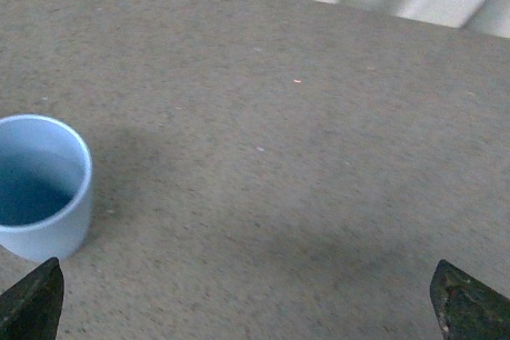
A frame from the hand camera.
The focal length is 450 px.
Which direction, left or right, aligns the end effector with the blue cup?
Left
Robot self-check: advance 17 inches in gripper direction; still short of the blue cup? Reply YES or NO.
NO
